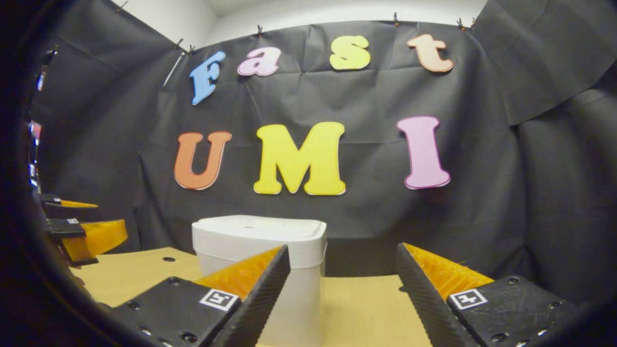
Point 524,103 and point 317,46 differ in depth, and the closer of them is point 524,103.
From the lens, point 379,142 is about 53.9 centimetres away.
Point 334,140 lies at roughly 57.7 centimetres from the camera.
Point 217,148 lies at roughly 70.4 centimetres from the camera.
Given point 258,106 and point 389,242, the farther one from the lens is point 258,106.
